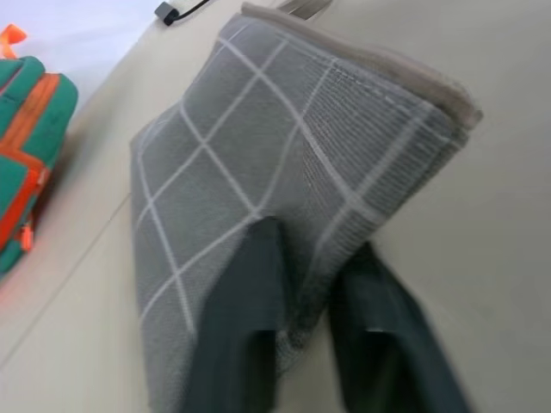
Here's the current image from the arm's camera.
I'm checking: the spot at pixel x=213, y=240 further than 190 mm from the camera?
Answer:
no
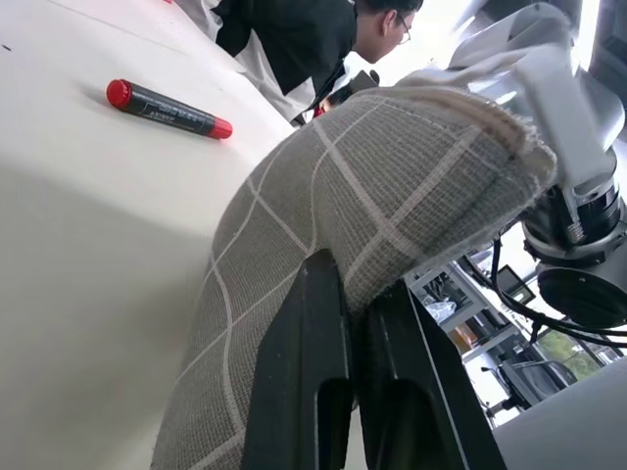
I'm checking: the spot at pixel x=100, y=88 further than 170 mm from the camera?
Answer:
yes
